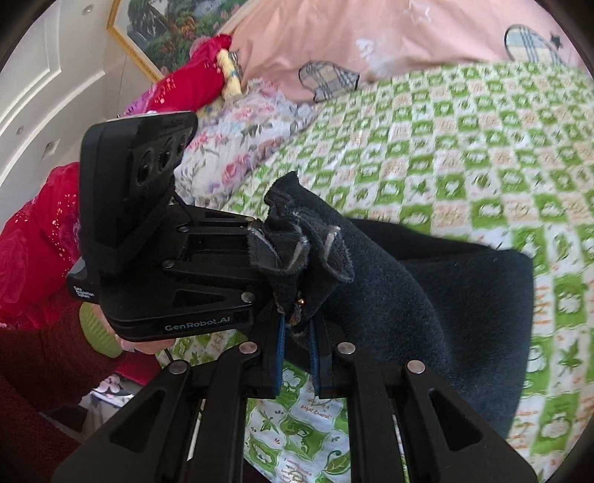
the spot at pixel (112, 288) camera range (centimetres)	9
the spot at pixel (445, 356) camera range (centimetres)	10
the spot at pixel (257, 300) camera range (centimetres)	10
